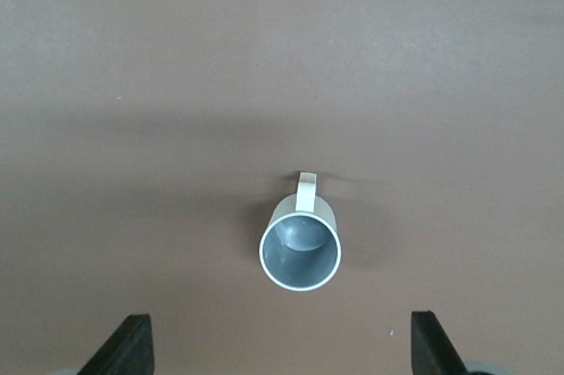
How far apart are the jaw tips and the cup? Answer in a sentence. The cup is 367 mm away.
